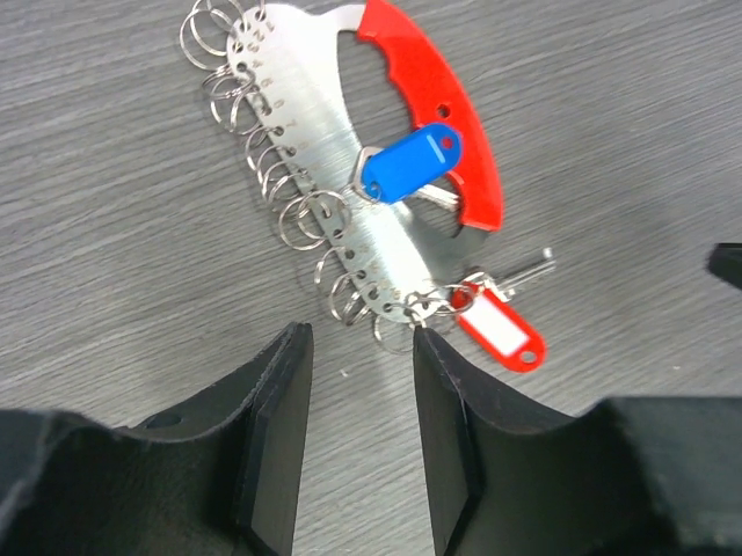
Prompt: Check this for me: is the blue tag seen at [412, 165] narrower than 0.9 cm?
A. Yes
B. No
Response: B

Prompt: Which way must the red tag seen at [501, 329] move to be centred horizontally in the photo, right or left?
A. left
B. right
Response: A

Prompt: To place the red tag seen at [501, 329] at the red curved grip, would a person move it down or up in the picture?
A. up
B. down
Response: A

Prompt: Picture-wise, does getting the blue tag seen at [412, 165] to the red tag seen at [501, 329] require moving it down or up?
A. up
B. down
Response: B

